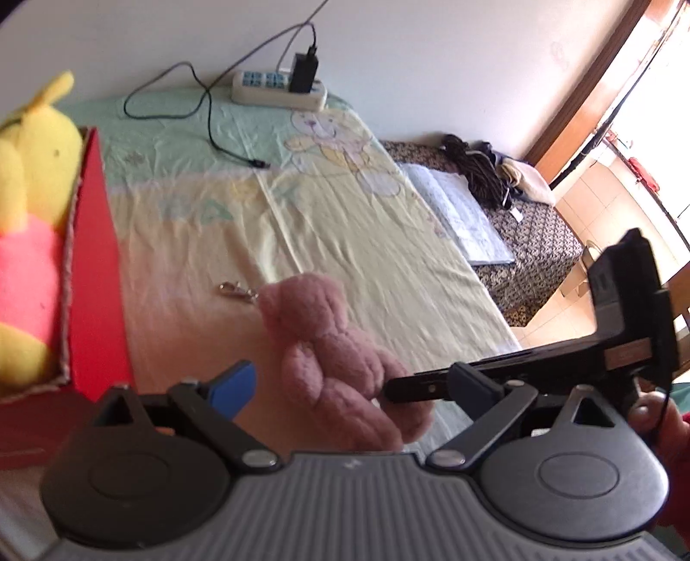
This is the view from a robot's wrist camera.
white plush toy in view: no
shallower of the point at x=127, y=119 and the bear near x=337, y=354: bear near x=337, y=354
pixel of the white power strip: x=278, y=88
